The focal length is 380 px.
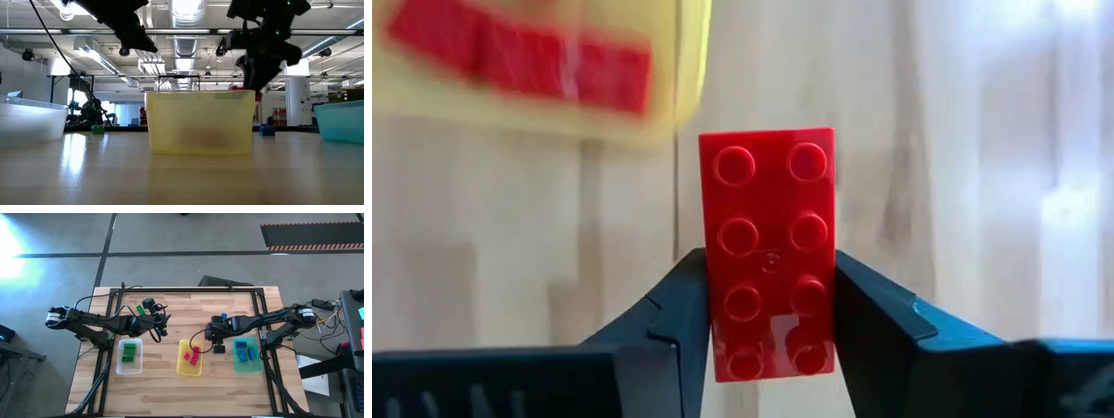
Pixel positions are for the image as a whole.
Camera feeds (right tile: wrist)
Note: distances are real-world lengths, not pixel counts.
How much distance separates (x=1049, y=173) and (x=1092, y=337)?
0.352 ft

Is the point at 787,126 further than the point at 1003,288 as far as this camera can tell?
No

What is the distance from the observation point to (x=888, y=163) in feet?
0.681

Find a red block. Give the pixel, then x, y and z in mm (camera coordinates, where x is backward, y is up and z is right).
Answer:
(766, 209), at (-86, -1, 6)

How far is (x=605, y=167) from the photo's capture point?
0.581 ft

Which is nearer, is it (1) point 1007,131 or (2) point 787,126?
(2) point 787,126

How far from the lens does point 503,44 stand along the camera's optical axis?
148 millimetres

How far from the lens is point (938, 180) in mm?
214

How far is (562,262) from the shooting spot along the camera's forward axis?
173mm

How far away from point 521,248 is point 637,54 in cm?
10.0

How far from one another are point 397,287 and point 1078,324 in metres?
0.366

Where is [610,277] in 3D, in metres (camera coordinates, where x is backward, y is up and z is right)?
(-0.178, -0.033, -0.061)

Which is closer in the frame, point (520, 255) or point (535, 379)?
point (535, 379)

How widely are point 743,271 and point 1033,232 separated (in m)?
0.225

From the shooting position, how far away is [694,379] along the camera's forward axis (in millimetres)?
68

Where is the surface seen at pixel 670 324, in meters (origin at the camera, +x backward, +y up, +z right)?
(-0.066, -0.020, -0.012)

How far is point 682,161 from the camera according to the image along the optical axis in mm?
185

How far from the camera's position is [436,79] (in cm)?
16.2
